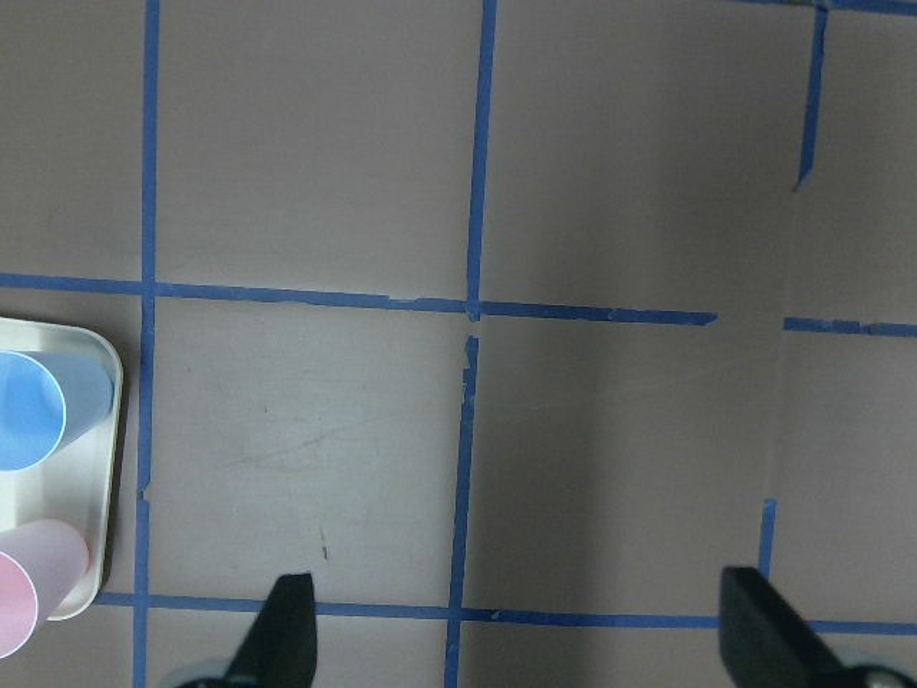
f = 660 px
> In 3D, how far are the fingertips from the pale blue cup in centimetres?
The gap is 44.9 cm.
